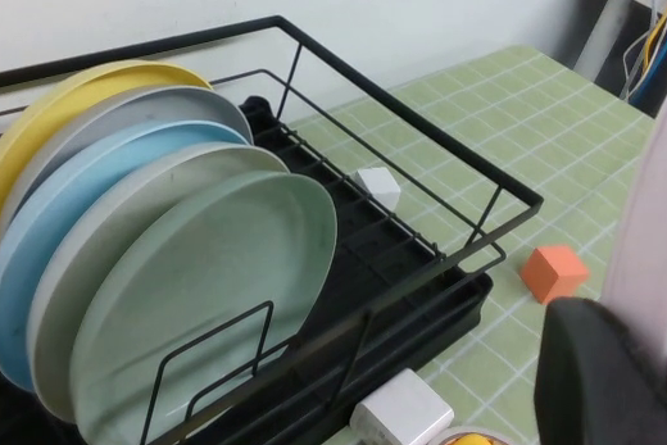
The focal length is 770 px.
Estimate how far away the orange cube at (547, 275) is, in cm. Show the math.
True size ≈ 5.5 cm
Endpoints: (528, 290), (577, 254)
Size in pixels = √((577 - 528)² + (290 - 254)²) = 61 px
Depth = focal length · true size / size in pixels = 770 · 5.5 / 61 = 69.4 cm
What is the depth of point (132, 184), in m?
0.412
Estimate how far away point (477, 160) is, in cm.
62.8
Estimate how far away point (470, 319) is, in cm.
63.3
